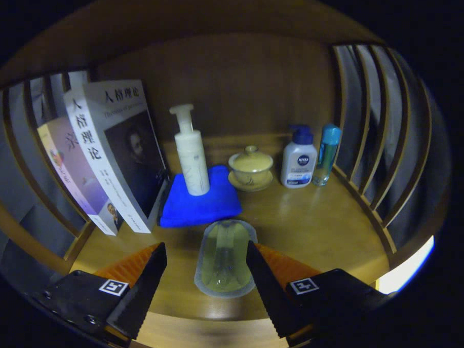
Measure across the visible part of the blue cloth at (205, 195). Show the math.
Actual span ≈ 12.8 cm
Edge pixels: (164, 205), (235, 189)
Span in pixels = √((235 - 164)² + (205 - 189)²) = 73 px
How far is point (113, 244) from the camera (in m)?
0.237
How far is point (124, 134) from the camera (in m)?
0.205
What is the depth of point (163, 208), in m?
0.270
